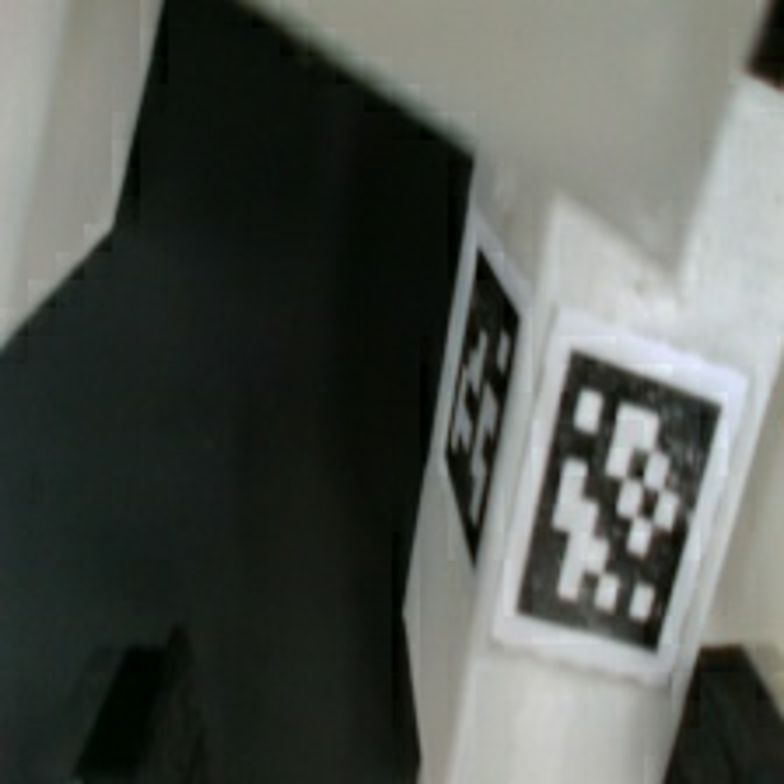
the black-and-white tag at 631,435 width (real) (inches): 0.9
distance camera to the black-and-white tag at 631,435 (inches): 2.6
